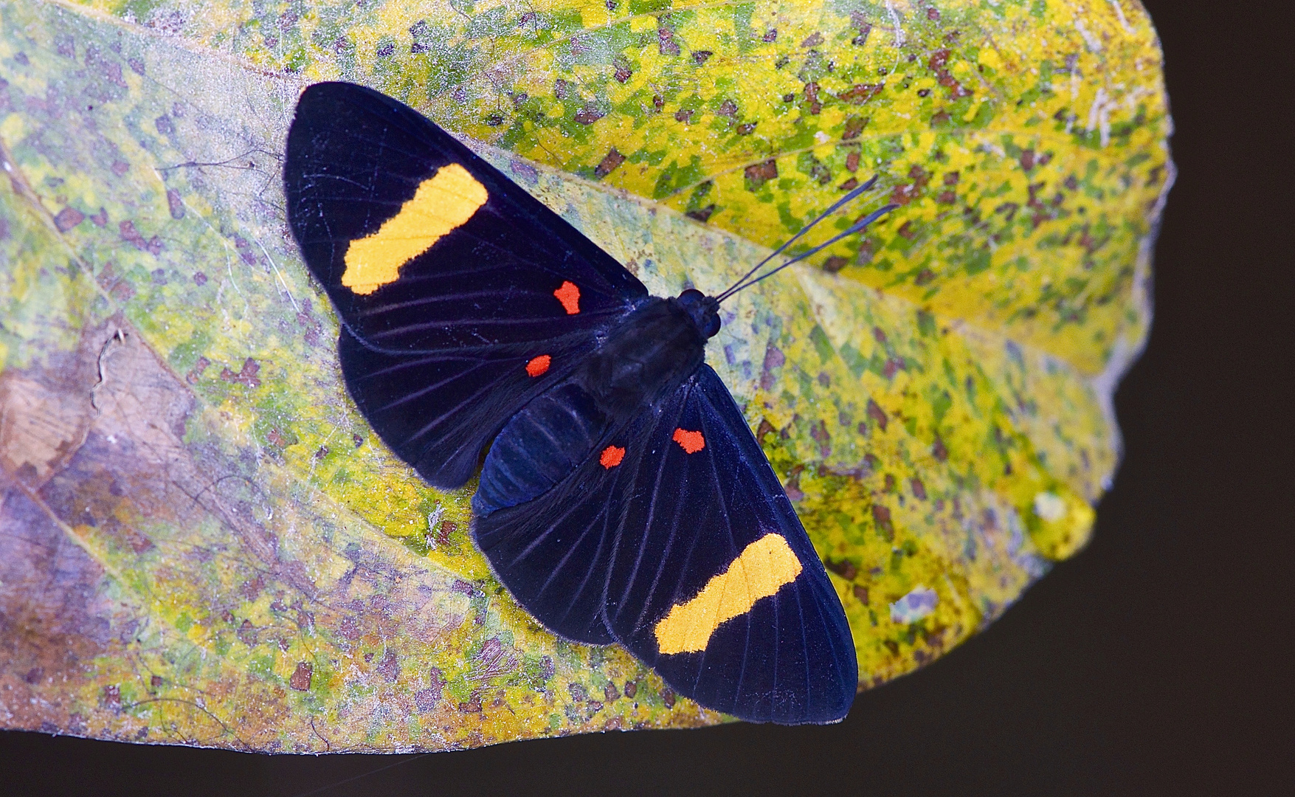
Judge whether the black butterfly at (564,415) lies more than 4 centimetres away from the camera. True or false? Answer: True.
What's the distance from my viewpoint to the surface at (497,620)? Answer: Around 5.9 centimetres.
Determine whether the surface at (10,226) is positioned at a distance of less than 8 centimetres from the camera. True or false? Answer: True.
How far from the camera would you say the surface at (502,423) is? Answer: Around 6.0 centimetres.
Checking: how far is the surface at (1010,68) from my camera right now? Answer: Around 6.1 centimetres.
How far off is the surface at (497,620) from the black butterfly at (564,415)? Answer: Around 1.0 centimetres.
